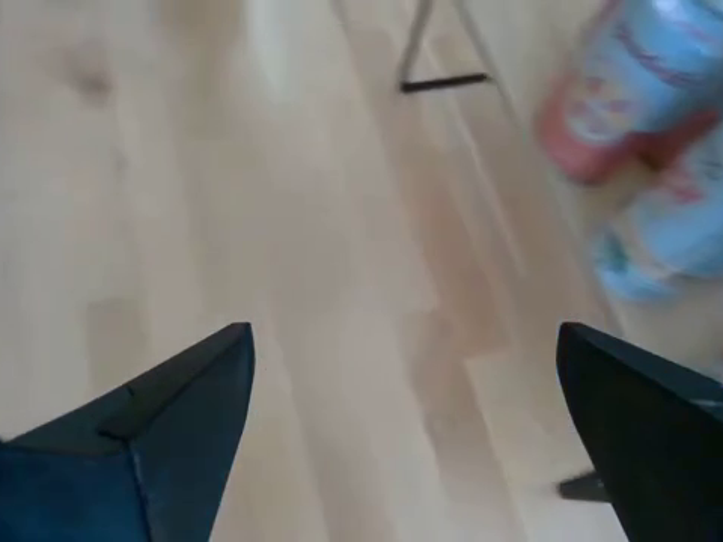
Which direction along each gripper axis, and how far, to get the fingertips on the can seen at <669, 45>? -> 124mm to the right / 74mm up / 140mm forward
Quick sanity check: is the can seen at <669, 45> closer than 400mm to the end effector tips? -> Yes
